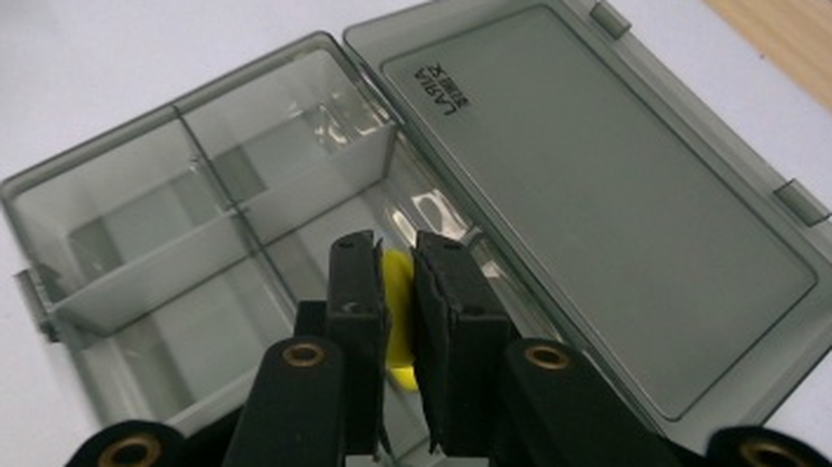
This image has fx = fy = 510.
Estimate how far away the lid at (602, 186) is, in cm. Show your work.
Actual span: about 21.1 cm
Edge pixels: (414, 7), (800, 375)
Span in pixels = sqrt((800 - 414)^2 + (375 - 7)^2) = 533 px
Depth = focal length * actual span / span in pixels = 510 * 21.1 / 533 = 20.2 cm
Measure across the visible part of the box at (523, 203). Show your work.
Actual span: about 31.6 cm
Edge pixels: (1, 186), (828, 213)
Span in pixels = sqrt((828 - 1)^2 + (213 - 186)^2) = 827 px
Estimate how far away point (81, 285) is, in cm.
19.4
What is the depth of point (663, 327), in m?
0.196
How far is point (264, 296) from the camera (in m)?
0.198
